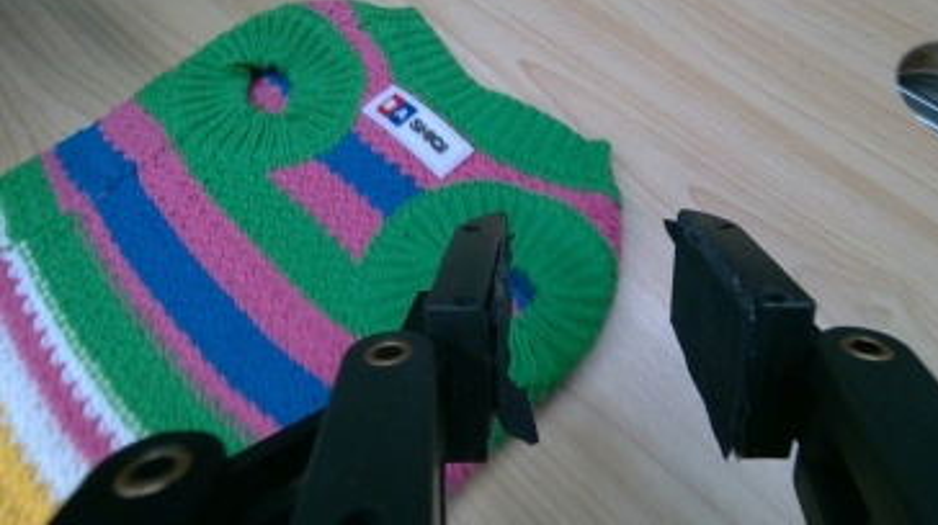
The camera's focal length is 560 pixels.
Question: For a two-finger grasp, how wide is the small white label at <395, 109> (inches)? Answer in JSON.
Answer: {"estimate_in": 0.6}

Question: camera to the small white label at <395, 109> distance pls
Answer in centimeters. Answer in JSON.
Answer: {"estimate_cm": 17.9}

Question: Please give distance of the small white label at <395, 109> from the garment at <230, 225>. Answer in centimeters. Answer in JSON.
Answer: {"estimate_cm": 6.0}

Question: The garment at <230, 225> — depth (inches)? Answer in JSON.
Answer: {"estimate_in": 6.4}

